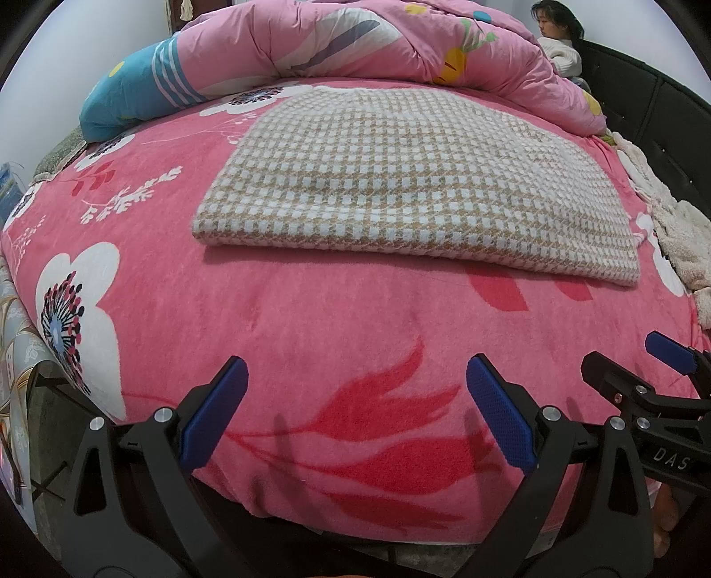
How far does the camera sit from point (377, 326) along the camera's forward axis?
0.160 metres

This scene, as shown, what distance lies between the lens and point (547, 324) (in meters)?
0.163

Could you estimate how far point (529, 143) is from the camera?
24.8 centimetres

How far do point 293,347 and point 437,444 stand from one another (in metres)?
0.097

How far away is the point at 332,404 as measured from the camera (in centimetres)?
13.5

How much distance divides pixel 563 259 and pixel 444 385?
0.151 meters

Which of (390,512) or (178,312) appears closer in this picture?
(390,512)

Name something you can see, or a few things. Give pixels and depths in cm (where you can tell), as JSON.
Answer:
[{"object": "folded checked garment", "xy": [413, 187], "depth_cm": 19.8}, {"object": "rumpled pink quilt", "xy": [355, 40]}]

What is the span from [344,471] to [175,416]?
90 millimetres

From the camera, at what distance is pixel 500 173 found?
19.4cm

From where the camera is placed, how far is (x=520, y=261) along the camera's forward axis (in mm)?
182

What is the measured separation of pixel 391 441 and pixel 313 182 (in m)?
0.187

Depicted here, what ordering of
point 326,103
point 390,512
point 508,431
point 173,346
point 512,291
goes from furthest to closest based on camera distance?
point 326,103, point 512,291, point 173,346, point 390,512, point 508,431

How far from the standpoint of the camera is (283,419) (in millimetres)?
129

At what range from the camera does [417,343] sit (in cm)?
15.5

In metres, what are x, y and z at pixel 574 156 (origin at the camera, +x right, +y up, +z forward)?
(0.300, 0.177, 0.258)

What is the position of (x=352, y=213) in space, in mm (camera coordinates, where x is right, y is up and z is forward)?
(-4, 50, 189)
